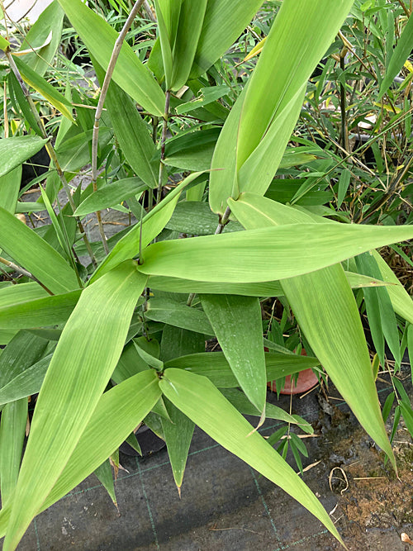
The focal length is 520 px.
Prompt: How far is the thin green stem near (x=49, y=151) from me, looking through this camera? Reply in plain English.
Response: It's about 27.1 inches away.

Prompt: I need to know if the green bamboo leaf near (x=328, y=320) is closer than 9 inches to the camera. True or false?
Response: False

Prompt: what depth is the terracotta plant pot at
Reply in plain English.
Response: About 52.2 inches from the camera.

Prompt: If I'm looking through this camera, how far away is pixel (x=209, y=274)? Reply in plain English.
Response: It's roughly 18.1 inches from the lens.

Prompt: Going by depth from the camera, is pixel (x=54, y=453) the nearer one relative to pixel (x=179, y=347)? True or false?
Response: True

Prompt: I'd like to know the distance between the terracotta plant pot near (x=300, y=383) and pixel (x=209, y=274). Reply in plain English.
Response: Roughly 37.0 inches.

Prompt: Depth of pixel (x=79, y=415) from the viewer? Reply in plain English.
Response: I'd say 16.9 inches.

